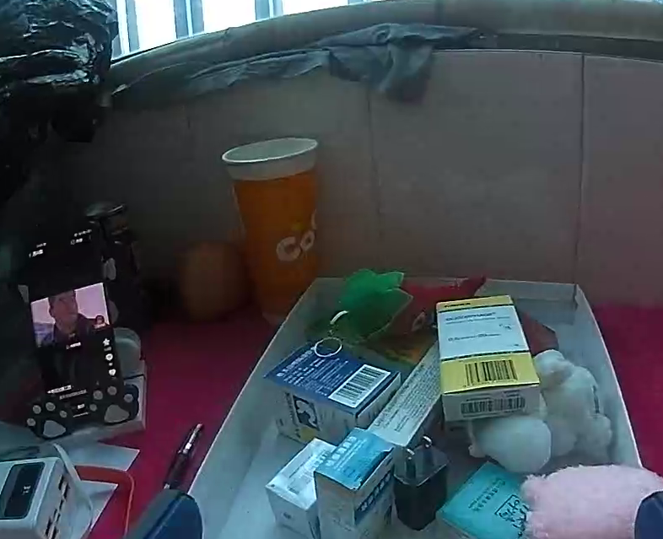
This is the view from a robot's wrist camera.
Q: Depth estimate for the white plush toy at pixel 556,412, please.
A: 28.6 cm
Q: How far away does the orange paper cup at pixel 275,227 sit from the point where this was shot?
A: 45.7 cm
Q: If you measured from the camera, would the pen at pixel 182,455 or the pink fluffy toy at pixel 585,518 be closer?
A: the pink fluffy toy
Q: I want the one farther from the camera, the orange fruit at pixel 212,277 or pixel 476,490.
A: the orange fruit at pixel 212,277
Q: Please tell me the depth of the black plug adapter at pixel 421,484 as seen from the camera.
A: 25.3 cm
Q: Checking: how far is the yellow box at pixel 486,353 from my camera right now?
A: 30.2 cm
Q: how far is the black plug adapter at pixel 421,484 from pixel 476,490 in real life
A: 3.2 cm
